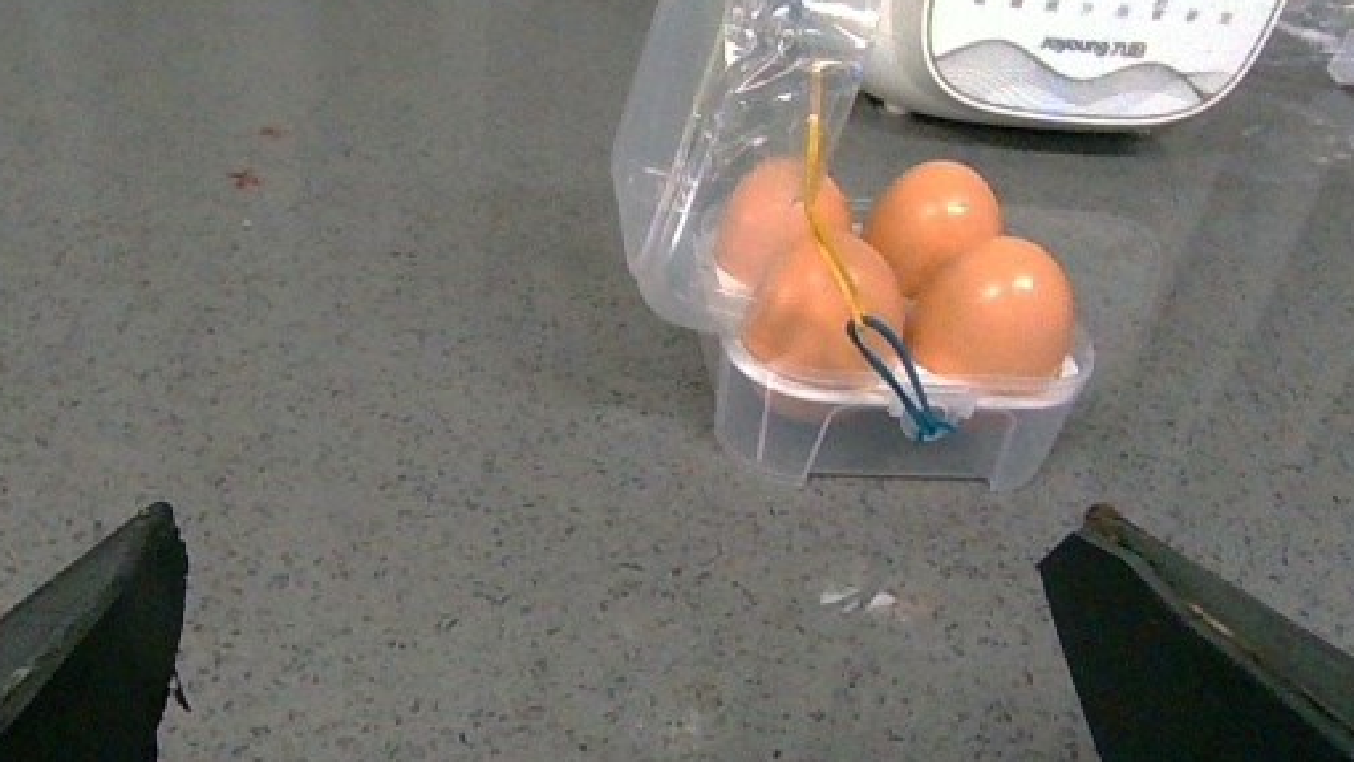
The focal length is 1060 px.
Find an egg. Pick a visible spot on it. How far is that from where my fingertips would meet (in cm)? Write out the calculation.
Where the fingertips would meet: at (614, 544), depth ≈ 10.2 cm
Egg: at (991, 317), depth ≈ 26.4 cm
Forward = object depth - fingertip depth = 26.4 - 10.2 = 16.2 cm
Right of the fingertips ≈ 10.9 cm
Down from the fingertips ≈ -2.2 cm
Total distance = √(forward² + right² + down²) = √(16.2² + 10.9² + (-2.2)²) = 19.6 cm
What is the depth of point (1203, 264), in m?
0.41
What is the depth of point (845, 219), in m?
0.29
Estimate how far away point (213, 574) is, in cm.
24.8
